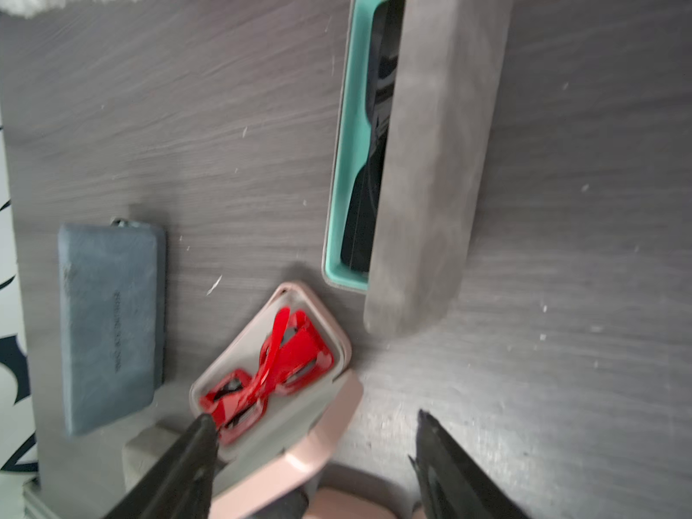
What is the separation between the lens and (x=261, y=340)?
23.6cm

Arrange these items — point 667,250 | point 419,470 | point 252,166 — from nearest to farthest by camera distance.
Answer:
point 419,470, point 667,250, point 252,166

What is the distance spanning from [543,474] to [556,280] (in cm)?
9.9

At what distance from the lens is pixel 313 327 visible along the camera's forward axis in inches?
7.97

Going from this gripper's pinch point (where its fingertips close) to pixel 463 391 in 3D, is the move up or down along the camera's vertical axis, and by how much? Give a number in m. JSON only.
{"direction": "down", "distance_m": 0.022}

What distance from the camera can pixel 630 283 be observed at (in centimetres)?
14.5

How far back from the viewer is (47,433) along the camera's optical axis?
43.4cm

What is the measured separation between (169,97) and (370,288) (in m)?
0.275

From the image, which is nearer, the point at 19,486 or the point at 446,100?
the point at 446,100

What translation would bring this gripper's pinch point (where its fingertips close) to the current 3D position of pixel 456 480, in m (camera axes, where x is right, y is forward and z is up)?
(0.032, -0.025, 0.003)

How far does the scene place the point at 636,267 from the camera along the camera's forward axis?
143 millimetres

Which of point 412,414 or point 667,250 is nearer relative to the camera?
point 667,250

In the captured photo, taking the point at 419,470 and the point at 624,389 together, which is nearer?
the point at 419,470

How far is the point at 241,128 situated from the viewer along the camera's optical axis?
8.97 inches

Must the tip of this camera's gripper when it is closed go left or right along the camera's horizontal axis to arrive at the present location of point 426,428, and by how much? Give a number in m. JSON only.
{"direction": "right", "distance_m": 0.031}

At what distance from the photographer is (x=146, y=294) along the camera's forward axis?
0.767 feet

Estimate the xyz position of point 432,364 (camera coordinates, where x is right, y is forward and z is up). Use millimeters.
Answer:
(52, 184, -61)

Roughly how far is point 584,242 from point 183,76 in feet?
1.028

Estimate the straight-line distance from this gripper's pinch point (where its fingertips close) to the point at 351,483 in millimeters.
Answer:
158

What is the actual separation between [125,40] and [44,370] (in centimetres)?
46.1

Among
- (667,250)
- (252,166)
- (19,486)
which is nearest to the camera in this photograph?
(667,250)

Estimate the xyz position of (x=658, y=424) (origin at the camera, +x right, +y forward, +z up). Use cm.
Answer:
(14.3, 14.5, -7.1)

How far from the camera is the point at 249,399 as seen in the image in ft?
0.700

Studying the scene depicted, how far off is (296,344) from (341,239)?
7.4 cm

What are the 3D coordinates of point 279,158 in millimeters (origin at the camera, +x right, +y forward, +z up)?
(-51, 216, 71)

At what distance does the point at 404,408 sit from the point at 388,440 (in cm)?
2.6

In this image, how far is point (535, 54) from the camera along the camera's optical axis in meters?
0.151
